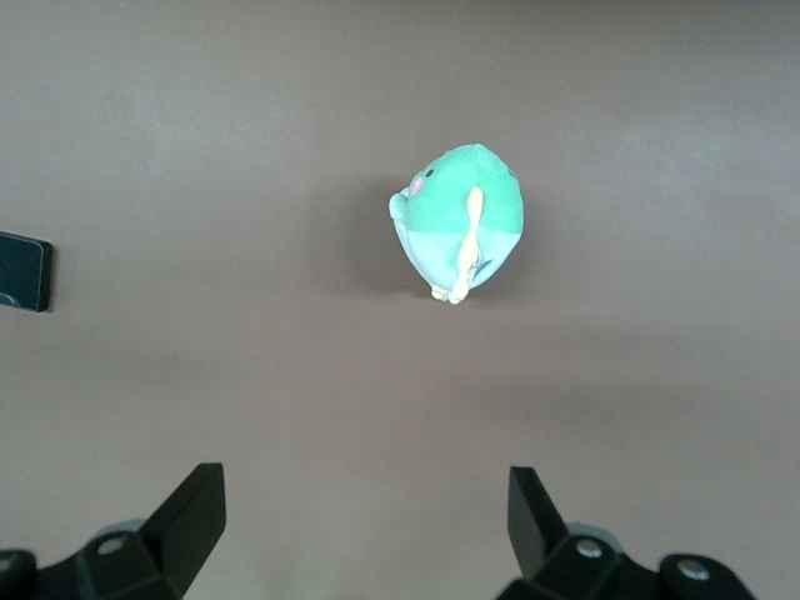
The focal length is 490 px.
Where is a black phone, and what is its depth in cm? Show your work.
Position in the image: (26, 256)
Edge pixels: (22, 308), (26, 238)
Apparent size = √((26 − 22)² + (308 − 238)²) = 70 px
Physical size ≈ 8.3 cm
Depth = focal length × physical size ÷ apparent size = 490 × 8.3 ÷ 70 = 58.1 cm
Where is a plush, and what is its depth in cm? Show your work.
Position in the image: (459, 213)
Edge pixels: (420, 170), (499, 266)
Apparent size = √((499 − 420)² + (266 − 170)²) = 124 px
Physical size ≈ 10.6 cm
Depth = focal length × physical size ÷ apparent size = 490 × 10.6 ÷ 124 = 41.9 cm
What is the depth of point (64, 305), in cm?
58.3
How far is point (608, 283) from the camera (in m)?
0.58
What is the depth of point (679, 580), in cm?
9.3
